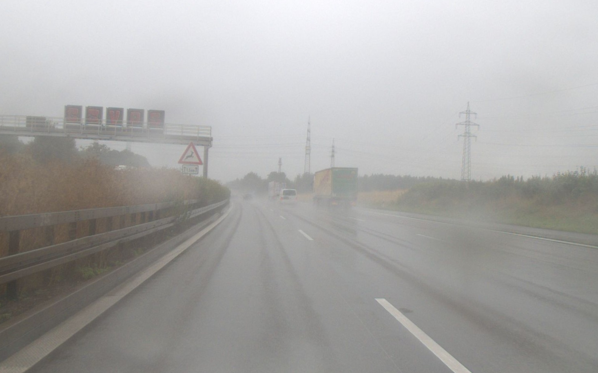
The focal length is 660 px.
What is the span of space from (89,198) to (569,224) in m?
22.4

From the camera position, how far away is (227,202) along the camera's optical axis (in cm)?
3057

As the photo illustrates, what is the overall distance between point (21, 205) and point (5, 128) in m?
55.8

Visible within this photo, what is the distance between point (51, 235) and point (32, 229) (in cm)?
32

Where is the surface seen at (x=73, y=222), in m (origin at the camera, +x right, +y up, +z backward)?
(-3.91, -0.59, -11.28)

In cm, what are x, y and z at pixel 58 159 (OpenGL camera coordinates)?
(-475, 51, -1284)

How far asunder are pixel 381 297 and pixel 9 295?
508 cm

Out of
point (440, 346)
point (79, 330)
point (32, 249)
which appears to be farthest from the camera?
point (32, 249)

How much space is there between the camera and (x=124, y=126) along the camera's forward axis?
29689 millimetres

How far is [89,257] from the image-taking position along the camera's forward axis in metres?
12.1

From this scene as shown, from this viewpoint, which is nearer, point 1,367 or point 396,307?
point 1,367

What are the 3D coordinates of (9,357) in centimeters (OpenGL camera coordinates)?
(-259, -147, -583)

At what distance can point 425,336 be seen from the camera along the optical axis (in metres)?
7.03

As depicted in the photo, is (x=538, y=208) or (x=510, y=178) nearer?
(x=538, y=208)

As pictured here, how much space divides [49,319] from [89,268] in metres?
3.40

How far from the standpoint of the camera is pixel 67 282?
9.55 m

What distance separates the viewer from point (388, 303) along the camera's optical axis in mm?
9049

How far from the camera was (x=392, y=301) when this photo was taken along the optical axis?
9334 mm

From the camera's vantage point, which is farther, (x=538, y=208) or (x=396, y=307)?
(x=538, y=208)

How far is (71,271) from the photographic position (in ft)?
34.4

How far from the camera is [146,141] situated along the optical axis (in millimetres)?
30021

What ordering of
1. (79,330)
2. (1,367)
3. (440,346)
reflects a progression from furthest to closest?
1. (79,330)
2. (440,346)
3. (1,367)

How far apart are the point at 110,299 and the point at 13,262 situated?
1598mm
